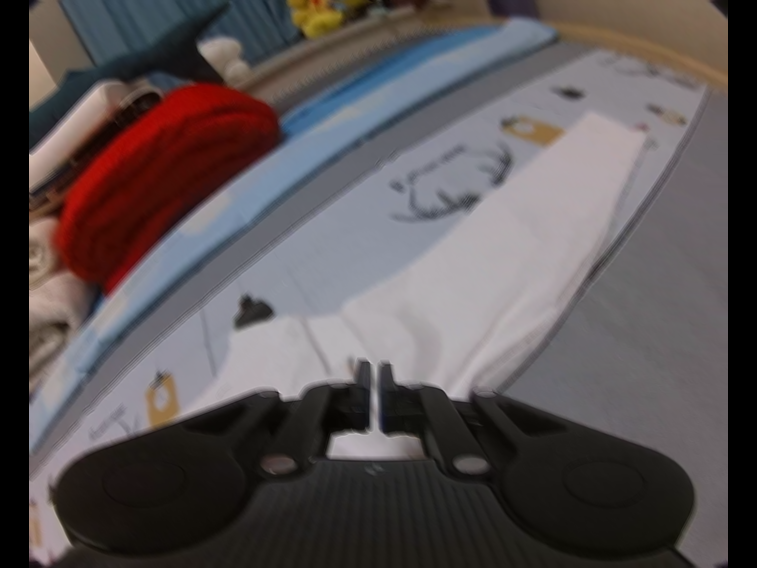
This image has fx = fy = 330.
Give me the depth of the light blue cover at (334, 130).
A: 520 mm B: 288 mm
A
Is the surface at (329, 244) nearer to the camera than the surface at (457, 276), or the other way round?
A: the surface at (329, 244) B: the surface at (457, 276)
B
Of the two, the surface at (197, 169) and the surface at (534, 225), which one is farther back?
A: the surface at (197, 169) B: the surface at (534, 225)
A
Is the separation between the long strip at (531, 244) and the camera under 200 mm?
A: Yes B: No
B
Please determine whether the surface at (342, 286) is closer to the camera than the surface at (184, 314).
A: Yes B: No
A
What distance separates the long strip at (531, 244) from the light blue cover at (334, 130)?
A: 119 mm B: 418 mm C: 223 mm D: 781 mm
B
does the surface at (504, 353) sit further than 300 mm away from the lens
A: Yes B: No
B
